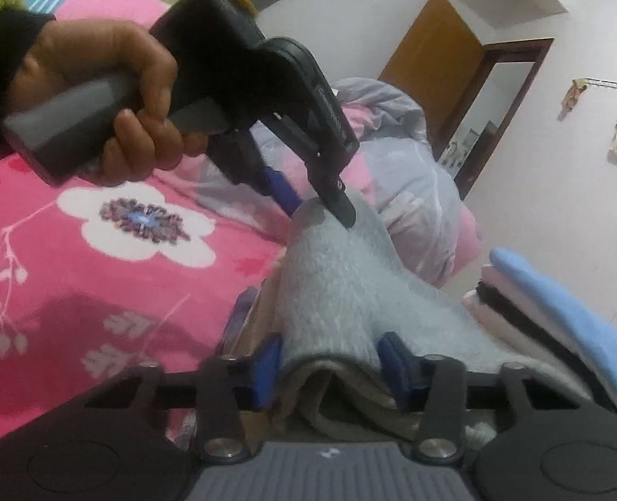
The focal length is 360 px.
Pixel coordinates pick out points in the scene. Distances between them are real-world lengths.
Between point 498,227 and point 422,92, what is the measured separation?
131.7 centimetres

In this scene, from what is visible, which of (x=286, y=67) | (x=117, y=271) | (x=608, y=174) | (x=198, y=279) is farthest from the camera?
(x=608, y=174)

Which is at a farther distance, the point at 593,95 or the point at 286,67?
the point at 593,95

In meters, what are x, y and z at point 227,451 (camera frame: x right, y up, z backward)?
(-0.014, -0.034, -0.054)

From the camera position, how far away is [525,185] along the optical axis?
169.8 centimetres

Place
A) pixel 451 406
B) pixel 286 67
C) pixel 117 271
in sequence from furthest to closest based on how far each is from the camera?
1. pixel 117 271
2. pixel 286 67
3. pixel 451 406

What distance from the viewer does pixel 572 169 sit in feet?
4.609

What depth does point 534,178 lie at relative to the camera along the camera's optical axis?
1649mm

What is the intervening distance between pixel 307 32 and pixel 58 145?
276.4 cm

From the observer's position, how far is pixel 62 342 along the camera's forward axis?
0.217m

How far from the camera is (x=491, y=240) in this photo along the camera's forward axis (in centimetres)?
181.7

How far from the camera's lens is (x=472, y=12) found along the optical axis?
241.6cm

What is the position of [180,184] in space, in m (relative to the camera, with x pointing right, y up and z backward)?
(-0.229, 0.118, -0.617)

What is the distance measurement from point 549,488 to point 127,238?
452 mm

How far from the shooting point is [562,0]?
1.642 meters

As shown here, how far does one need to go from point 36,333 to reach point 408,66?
271.0cm

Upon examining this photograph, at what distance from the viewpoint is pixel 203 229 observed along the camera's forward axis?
548mm

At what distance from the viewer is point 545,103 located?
1702 mm

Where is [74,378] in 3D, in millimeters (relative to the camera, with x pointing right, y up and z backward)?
(-159, -85, -197)

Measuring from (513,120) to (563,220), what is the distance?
91.6 centimetres

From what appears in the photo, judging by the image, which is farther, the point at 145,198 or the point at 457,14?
the point at 457,14

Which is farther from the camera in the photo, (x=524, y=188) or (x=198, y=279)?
(x=524, y=188)

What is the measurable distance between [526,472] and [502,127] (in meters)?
2.514
